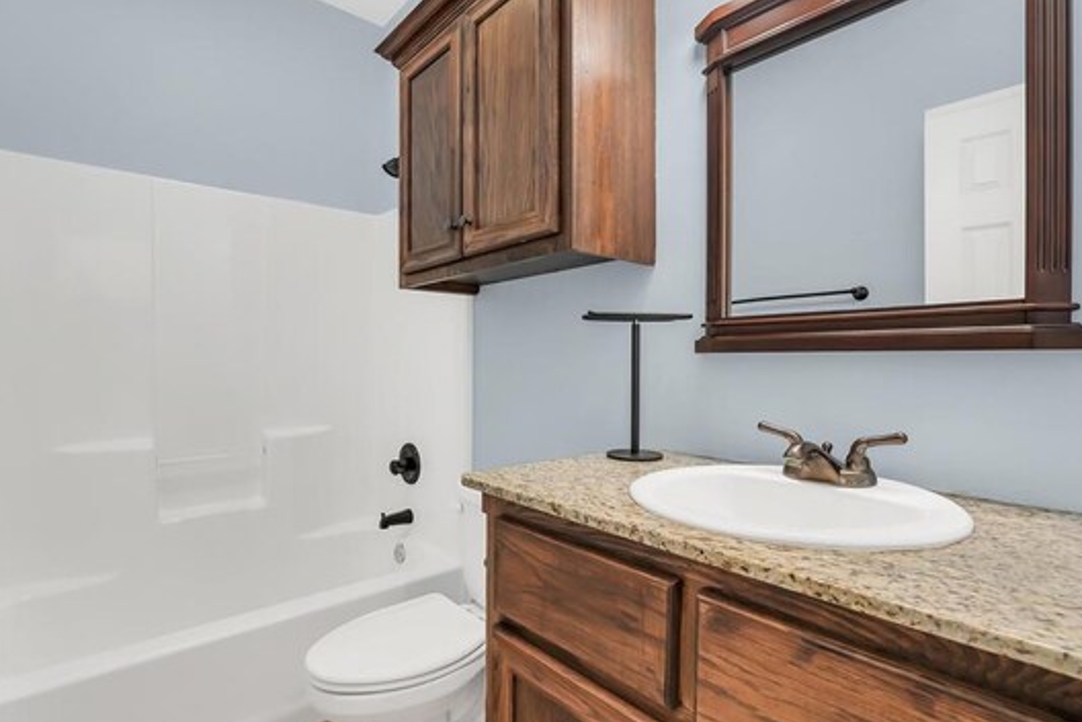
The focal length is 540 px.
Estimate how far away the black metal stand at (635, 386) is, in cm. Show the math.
Endpoints: (637, 312), (637, 462)
Actual size ~ 35.0 cm
Size in pixels = 462 - 312 = 150 px
Depth = focal length * actual size / size in pixels = 540 * 35.0 / 150 = 126.0 cm
